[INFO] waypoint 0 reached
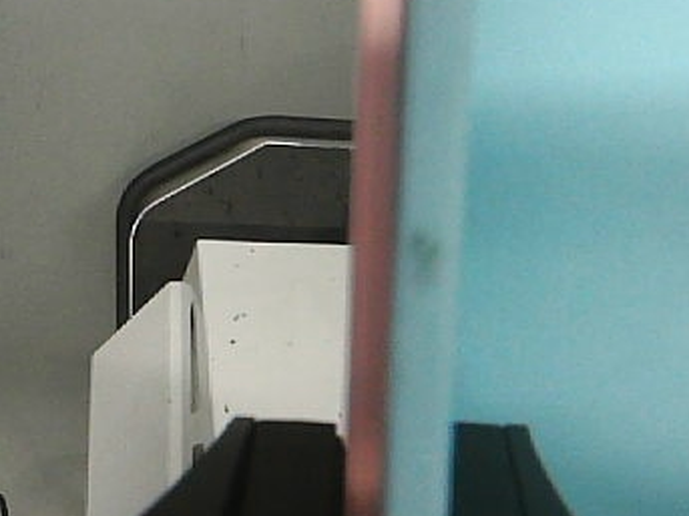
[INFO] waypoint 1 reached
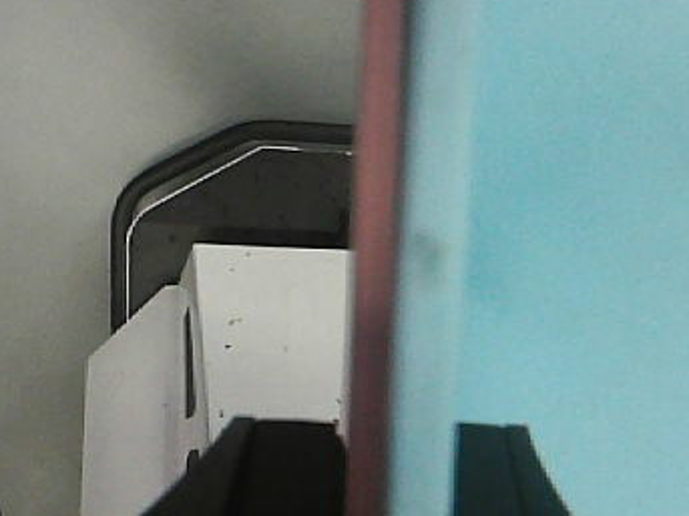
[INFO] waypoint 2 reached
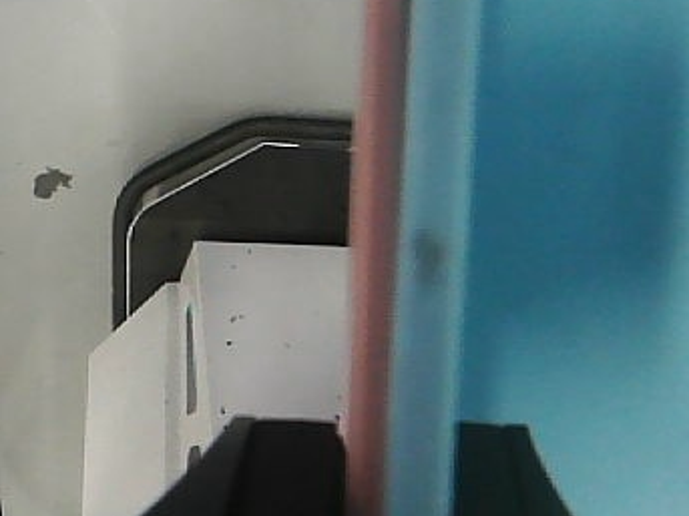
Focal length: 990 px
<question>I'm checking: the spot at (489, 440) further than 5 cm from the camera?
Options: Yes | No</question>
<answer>Yes</answer>
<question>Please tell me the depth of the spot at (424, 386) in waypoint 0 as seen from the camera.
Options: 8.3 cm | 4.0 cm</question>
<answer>8.3 cm</answer>
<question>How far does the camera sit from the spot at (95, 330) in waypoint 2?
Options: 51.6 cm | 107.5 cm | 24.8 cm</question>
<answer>107.5 cm</answer>
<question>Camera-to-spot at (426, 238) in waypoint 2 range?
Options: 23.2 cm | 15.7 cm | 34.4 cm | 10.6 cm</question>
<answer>10.6 cm</answer>
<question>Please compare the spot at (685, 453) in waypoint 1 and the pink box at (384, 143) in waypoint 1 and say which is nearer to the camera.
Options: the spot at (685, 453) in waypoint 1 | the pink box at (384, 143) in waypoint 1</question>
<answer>the pink box at (384, 143) in waypoint 1</answer>
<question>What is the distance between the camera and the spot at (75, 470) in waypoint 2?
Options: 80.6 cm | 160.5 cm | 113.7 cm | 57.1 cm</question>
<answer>113.7 cm</answer>
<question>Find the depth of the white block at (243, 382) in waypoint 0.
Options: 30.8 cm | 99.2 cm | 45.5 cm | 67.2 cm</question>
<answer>67.2 cm</answer>
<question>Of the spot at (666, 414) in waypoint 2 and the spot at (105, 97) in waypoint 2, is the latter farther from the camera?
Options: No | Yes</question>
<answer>Yes</answer>
